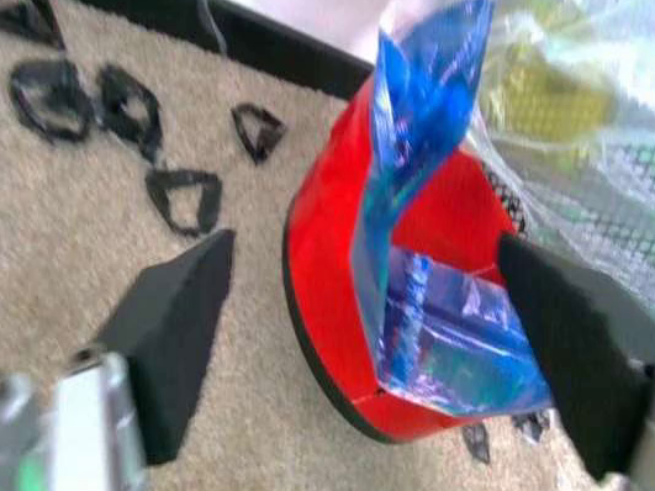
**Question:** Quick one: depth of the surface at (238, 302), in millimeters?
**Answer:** 352 millimeters

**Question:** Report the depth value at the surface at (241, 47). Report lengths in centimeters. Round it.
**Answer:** 44 centimeters

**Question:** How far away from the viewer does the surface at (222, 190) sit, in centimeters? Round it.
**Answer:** 39 centimeters

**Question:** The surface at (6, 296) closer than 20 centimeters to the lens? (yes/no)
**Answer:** No

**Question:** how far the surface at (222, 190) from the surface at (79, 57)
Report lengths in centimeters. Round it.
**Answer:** 15 centimeters

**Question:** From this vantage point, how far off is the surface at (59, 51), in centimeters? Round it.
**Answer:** 35 centimeters

